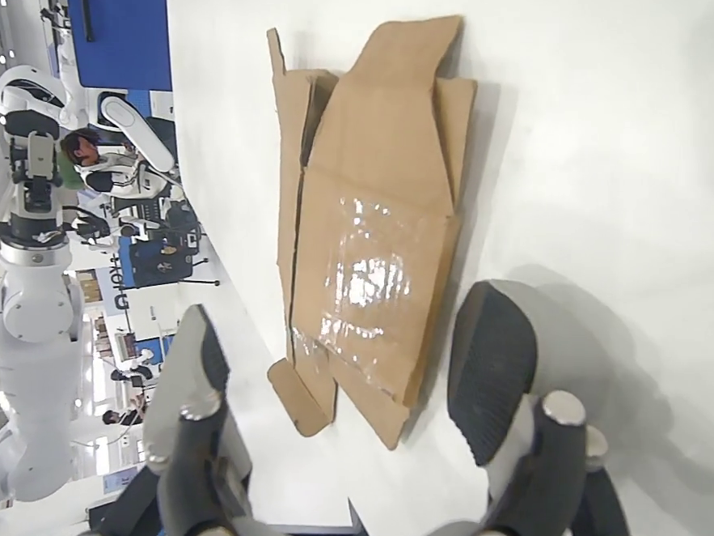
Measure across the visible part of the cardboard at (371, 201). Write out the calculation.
Real size ≈ 16.4 cm
Edges: (371, 36), (372, 428)
Apparent size = √((372 − 371)² + (428 − 36)²) = 392 px
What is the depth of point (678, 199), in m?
0.077
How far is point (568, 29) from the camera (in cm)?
8.9
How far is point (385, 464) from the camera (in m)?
0.192
